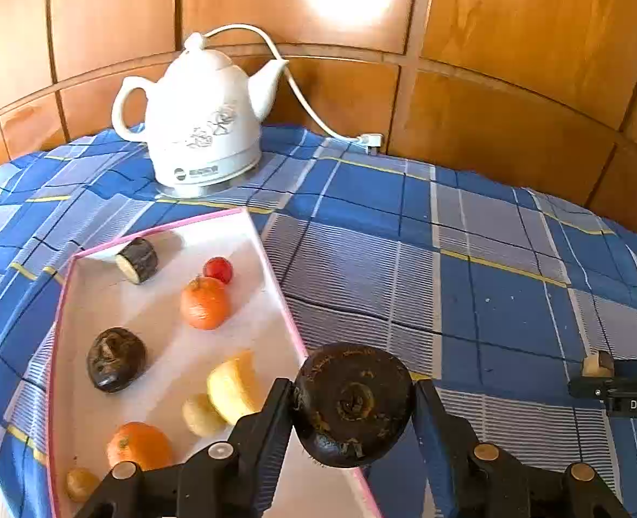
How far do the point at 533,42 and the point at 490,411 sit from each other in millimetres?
492

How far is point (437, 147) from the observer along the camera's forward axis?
497 millimetres

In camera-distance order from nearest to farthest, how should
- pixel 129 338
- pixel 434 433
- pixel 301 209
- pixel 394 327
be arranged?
pixel 434 433 → pixel 129 338 → pixel 394 327 → pixel 301 209

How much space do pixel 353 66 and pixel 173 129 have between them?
277 millimetres

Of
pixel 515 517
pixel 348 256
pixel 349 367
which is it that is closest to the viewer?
pixel 515 517

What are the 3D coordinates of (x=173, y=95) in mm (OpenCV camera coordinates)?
(-168, -190, 324)

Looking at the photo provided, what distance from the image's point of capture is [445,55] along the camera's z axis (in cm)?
39.7

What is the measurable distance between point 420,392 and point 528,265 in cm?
31.1

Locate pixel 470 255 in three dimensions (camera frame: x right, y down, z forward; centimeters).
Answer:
(16.2, -0.7, 33.2)

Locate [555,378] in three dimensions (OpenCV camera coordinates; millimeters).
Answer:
(203, 98, 220)

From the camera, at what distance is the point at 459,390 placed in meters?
0.215

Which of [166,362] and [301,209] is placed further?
[301,209]

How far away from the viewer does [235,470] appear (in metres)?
0.066

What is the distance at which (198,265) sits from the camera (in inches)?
11.52

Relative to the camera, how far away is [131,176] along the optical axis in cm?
42.5

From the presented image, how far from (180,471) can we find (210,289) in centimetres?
17.3

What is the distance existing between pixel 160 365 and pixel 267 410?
0.543 feet

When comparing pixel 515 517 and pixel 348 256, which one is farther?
pixel 348 256

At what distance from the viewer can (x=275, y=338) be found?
9.37 inches

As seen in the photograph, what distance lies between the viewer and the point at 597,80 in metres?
0.326

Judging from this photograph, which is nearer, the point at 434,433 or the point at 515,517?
the point at 515,517

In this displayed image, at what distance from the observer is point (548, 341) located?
9.88 inches

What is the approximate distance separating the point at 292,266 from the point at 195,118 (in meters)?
0.206
